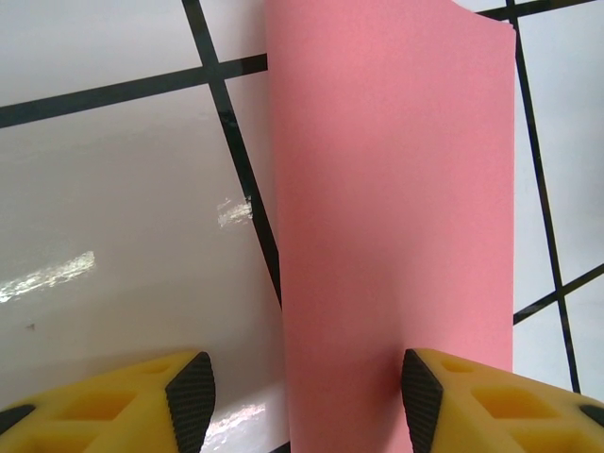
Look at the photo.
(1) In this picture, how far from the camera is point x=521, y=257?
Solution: From the viewpoint of this photo, point x=521, y=257 is 12.9 cm away.
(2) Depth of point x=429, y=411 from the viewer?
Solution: The camera sees point x=429, y=411 at a depth of 7.6 cm.
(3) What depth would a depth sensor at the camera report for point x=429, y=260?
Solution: Seen from the camera, point x=429, y=260 lies at a depth of 11.1 cm.
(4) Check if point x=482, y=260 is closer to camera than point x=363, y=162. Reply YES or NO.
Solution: NO
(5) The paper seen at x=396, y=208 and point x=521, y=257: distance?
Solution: A straight line from the paper seen at x=396, y=208 to point x=521, y=257 would be 5.8 cm long.
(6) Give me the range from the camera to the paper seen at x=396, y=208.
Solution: Measured from the camera, the paper seen at x=396, y=208 is 10.4 cm away.
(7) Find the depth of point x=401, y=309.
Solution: Point x=401, y=309 appears at a camera distance of 10.7 cm.
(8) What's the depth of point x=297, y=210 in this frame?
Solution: In this image, the depth of point x=297, y=210 is roughly 9.4 cm.
